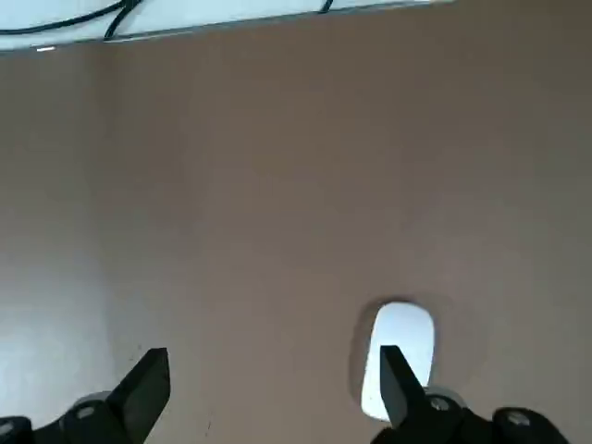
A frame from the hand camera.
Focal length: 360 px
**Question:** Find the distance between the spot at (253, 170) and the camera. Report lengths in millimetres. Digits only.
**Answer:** 339

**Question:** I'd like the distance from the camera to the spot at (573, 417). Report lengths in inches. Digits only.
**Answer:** 13.7

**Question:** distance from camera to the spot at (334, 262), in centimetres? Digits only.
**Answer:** 34.3

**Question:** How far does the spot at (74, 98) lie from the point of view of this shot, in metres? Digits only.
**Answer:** 0.335

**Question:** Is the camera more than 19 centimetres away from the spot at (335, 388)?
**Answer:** yes

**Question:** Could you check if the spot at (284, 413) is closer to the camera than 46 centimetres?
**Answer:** yes

